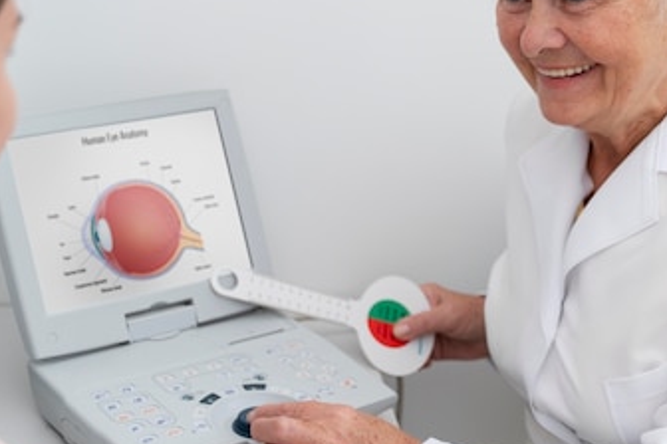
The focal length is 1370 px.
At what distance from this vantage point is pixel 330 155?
5.50ft

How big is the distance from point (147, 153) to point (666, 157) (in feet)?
1.81

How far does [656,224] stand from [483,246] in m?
0.46

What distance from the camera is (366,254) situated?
1.72 m

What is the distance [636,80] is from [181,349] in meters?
0.54

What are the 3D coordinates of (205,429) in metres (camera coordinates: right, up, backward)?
(-0.12, -0.19, -1.26)

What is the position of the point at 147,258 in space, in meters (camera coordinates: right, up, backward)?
(-0.19, -0.04, -1.46)

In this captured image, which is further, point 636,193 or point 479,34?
point 479,34

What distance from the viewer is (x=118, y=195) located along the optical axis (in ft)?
4.75

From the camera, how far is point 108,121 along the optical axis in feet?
4.83

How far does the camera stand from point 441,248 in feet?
5.66

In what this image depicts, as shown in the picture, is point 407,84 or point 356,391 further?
point 407,84

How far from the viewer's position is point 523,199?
57.0 inches

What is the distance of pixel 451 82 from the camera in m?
1.66

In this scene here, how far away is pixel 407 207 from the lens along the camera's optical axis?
1706mm

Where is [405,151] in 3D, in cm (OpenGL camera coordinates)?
(9, 9, -168)

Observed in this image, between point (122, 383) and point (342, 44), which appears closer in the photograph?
point (122, 383)

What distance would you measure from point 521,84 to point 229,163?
1.25 ft

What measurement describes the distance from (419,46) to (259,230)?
31 cm

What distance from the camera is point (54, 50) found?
1.61 meters

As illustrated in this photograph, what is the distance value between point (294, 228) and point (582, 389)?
0.51m
